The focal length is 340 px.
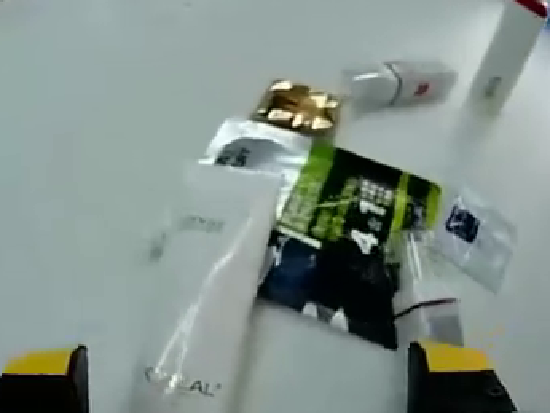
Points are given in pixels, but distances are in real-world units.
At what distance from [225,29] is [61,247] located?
27.9 cm

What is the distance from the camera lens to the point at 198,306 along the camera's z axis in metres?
0.138

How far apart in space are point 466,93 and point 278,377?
1.036 feet

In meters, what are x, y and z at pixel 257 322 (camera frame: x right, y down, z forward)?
(-0.008, 0.058, 0.162)

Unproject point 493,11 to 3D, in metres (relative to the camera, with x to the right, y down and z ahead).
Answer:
(0.473, -0.399, 0.511)

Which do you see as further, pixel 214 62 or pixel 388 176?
pixel 214 62

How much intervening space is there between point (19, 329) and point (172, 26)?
0.338 metres

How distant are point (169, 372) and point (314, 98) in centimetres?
22.2

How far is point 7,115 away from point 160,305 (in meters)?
0.265

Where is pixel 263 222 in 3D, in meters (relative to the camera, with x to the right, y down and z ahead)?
(-0.006, 0.008, 0.176)

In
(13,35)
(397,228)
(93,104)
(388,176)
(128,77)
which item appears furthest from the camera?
(13,35)

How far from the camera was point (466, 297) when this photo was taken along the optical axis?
175 millimetres

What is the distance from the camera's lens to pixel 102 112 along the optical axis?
24.3 cm

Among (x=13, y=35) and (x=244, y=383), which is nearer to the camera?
(x=244, y=383)

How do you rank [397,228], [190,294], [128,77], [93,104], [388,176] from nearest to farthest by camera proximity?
[190,294]
[397,228]
[388,176]
[93,104]
[128,77]

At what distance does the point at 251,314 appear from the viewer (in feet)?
0.536

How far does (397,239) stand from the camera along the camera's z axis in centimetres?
19.1

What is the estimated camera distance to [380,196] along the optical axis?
0.681 feet

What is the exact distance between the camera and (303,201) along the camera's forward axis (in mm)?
201

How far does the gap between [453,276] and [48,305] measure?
9.35 inches

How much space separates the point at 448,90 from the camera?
28.3cm

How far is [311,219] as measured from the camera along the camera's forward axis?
194 millimetres

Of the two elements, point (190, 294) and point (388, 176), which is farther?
point (388, 176)
